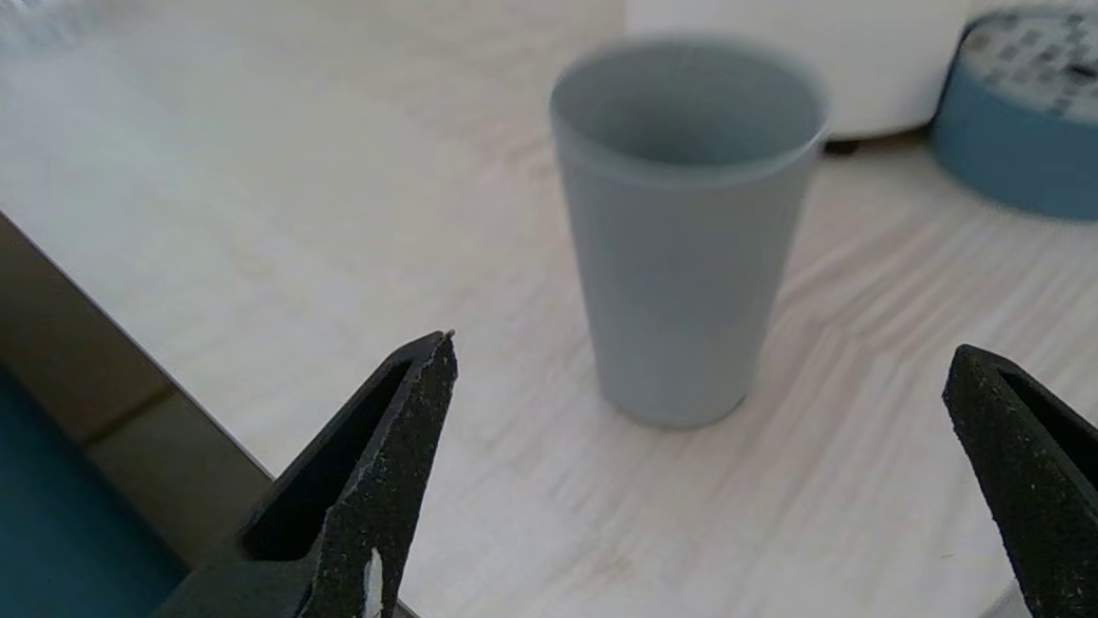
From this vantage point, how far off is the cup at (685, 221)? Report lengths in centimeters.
19.3 cm

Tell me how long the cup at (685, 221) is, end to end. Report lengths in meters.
0.134 m

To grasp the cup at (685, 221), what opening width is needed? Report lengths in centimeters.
7.1 cm

